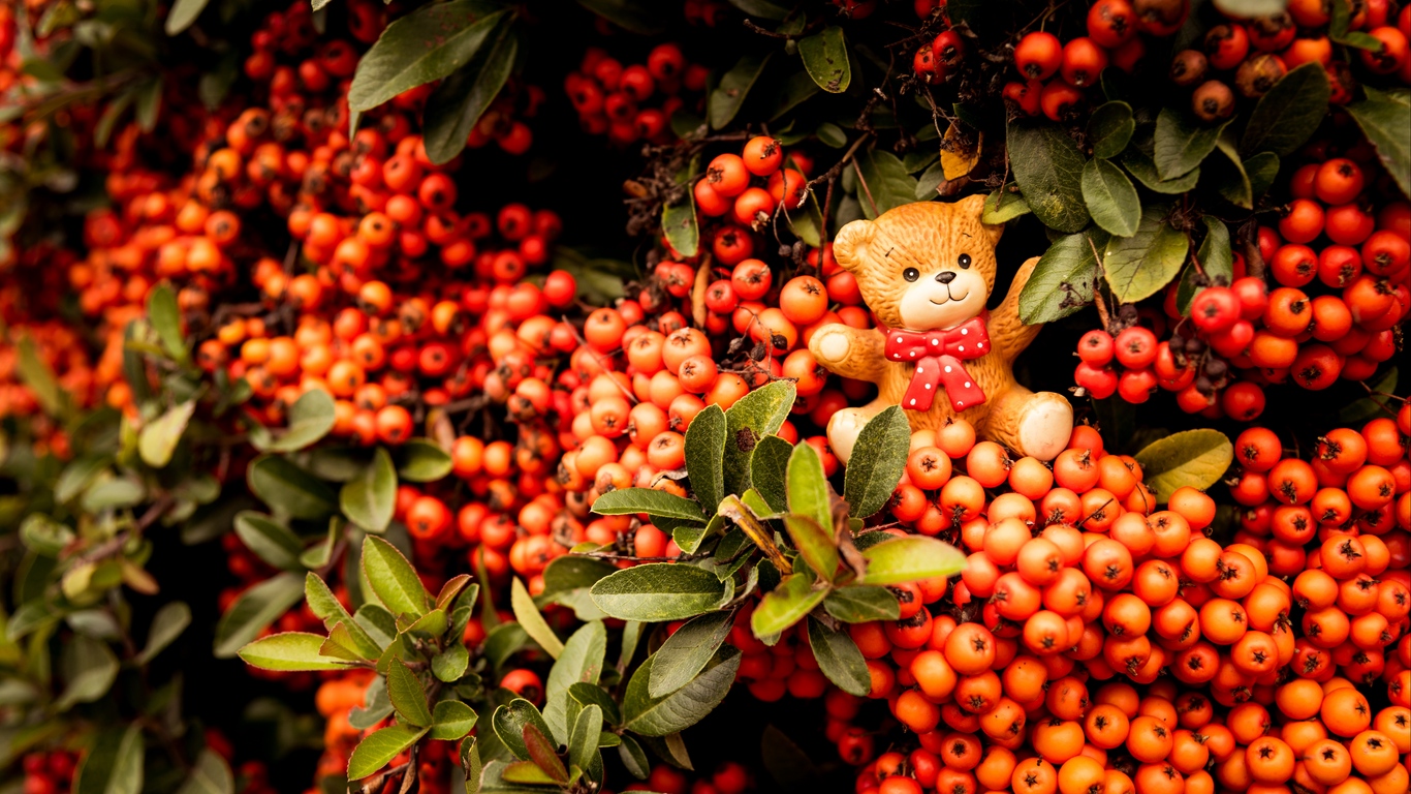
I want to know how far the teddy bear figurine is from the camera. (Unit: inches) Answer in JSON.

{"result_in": 6}

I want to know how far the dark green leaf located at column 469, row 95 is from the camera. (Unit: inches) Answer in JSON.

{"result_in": 8}

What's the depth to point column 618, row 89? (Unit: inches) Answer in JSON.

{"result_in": 8}

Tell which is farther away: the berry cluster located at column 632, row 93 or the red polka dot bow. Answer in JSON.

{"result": "berry cluster"}

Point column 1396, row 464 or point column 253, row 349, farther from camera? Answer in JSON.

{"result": "point column 253, row 349"}

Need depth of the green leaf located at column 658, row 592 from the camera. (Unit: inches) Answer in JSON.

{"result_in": 6}

